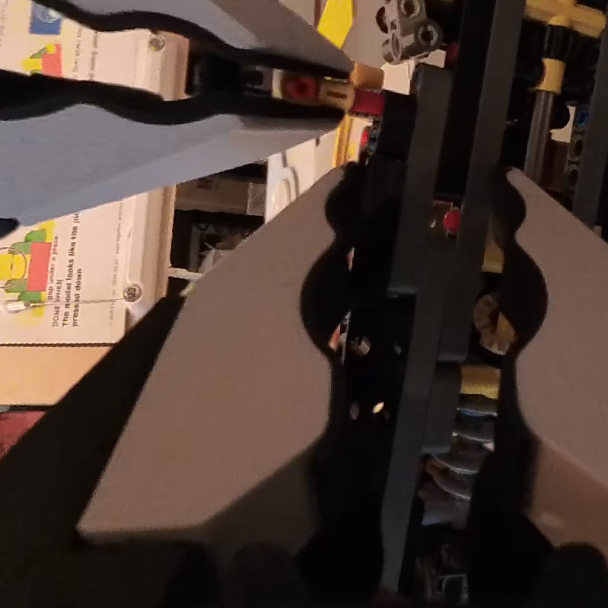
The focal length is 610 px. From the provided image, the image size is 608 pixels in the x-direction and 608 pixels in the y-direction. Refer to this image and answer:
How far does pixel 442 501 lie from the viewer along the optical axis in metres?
0.156

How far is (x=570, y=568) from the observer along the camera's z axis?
59 mm

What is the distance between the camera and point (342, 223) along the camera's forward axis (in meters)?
0.116

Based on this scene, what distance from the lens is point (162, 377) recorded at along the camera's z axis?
3.42 inches

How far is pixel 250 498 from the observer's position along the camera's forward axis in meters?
0.071

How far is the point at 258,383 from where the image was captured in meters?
0.084

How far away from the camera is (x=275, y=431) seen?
0.077 meters

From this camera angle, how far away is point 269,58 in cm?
11.9

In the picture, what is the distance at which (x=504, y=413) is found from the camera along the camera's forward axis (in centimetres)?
7.6
